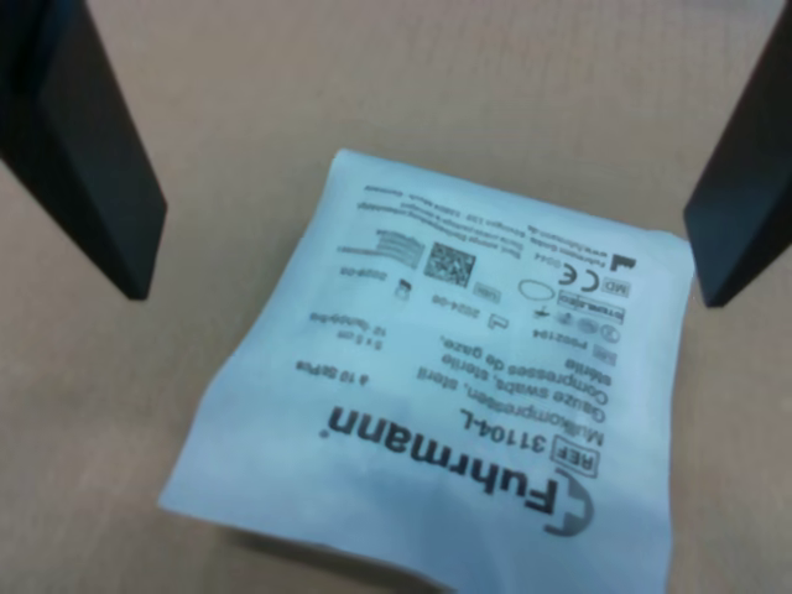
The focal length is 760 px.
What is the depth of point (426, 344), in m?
0.12
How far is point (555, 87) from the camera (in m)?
0.21
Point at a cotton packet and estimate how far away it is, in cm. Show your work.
Position in the image: (441, 402)
Opposite edges: (250, 330), (668, 439)
Size in the image = √((668 - 250)² + (439 - 330)²) = 432 px
Physical size ≈ 7.0 cm
Distance from the camera = focal length × physical size / size in the image = 760 × 7.0 / 432 = 12.3 cm
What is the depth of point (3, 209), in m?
0.17
